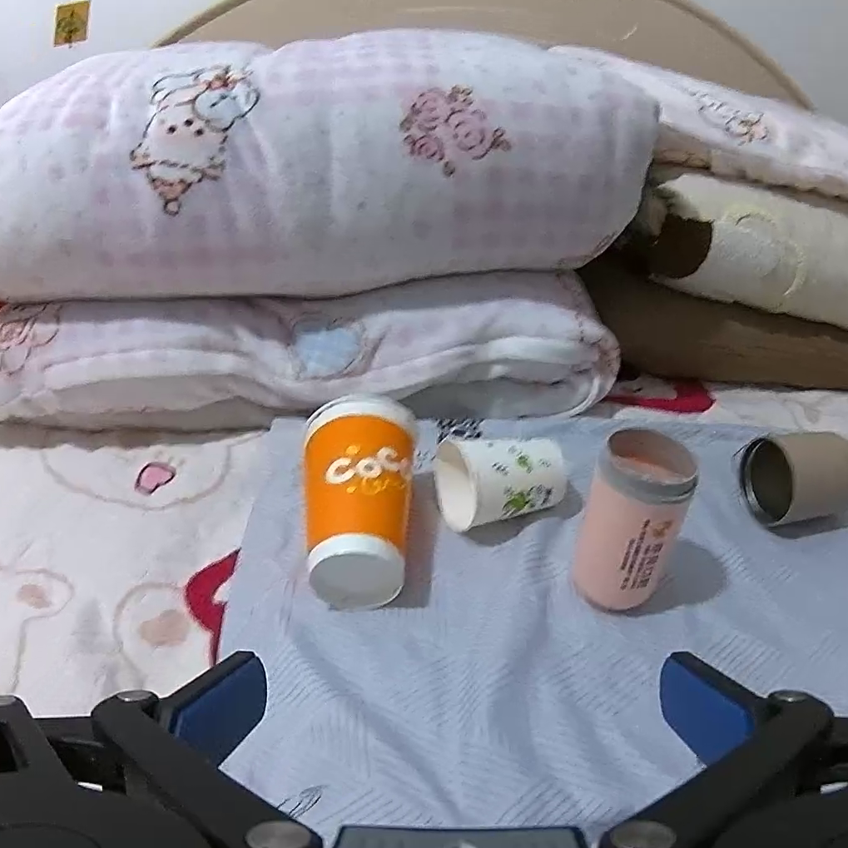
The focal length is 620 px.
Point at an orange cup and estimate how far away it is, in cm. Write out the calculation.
Pixel: (358, 440)
Opposite edges: (305, 498), (409, 505)
Apparent size = sqrt((409 - 305)**2 + (505 - 498)**2) = 104 px
Physical size ~ 6.7 cm
Distance = focal length * physical size / apparent size = 620 * 6.7 / 104 = 39.9 cm
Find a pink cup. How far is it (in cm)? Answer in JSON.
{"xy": [645, 478], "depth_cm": 32.8}
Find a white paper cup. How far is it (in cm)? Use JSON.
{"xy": [483, 478], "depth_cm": 41.4}
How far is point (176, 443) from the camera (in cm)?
52.0
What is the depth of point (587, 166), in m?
0.442
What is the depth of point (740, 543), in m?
0.466
